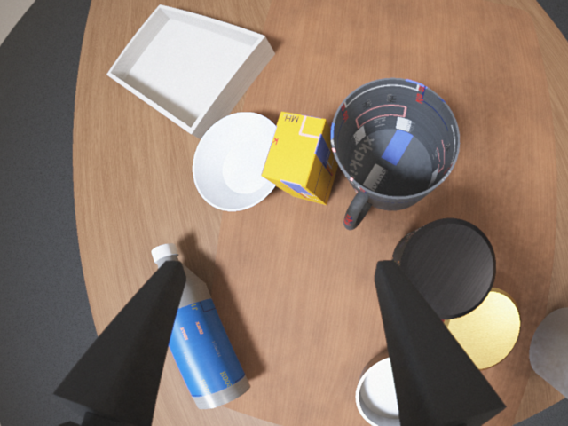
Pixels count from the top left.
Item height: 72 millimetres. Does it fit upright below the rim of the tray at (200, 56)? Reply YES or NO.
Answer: NO
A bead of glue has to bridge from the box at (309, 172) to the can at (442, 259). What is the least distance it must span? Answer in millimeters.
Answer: Roughly 84 millimetres
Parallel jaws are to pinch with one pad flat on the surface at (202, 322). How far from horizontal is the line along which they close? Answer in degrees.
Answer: Roughly 30 degrees
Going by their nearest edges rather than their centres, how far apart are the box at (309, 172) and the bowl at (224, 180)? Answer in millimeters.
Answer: Roughly 8 millimetres
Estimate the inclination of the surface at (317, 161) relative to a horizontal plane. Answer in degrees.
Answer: Roughly 89 degrees
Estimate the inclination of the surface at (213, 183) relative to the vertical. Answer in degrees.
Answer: Roughly 38 degrees
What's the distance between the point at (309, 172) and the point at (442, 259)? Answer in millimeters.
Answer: Roughly 115 millimetres
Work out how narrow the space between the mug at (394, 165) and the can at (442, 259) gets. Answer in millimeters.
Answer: Roughly 20 millimetres
